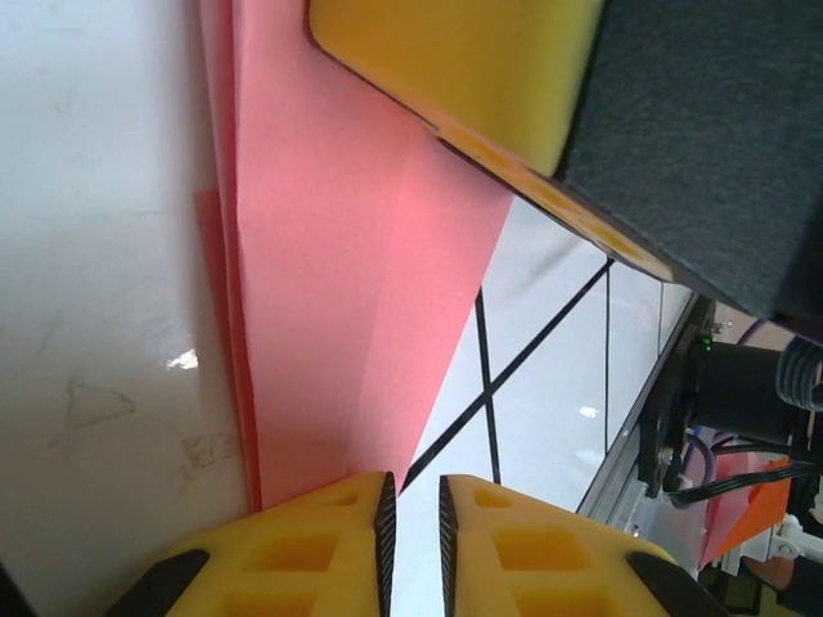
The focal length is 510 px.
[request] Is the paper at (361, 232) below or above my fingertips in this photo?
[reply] above
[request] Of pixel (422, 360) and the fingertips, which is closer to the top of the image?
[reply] pixel (422, 360)
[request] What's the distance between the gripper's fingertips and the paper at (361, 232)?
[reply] roughly 49 millimeters
